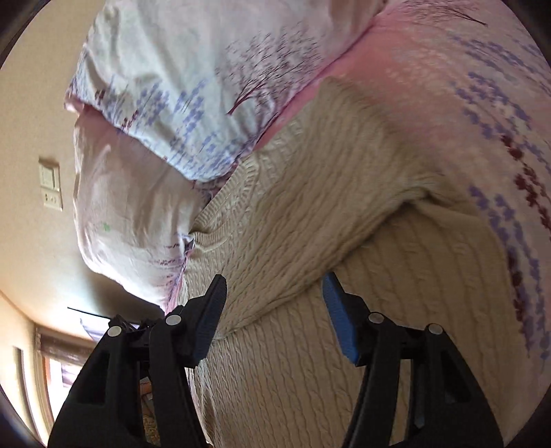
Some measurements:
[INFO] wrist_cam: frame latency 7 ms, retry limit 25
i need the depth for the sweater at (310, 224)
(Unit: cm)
The depth is 18.8 cm.
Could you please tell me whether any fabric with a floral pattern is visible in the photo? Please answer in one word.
Yes
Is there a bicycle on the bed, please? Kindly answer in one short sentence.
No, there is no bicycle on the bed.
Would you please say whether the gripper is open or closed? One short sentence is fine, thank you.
The gripper is open.
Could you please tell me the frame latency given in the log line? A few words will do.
7 ms
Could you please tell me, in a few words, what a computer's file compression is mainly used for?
Making files smaller
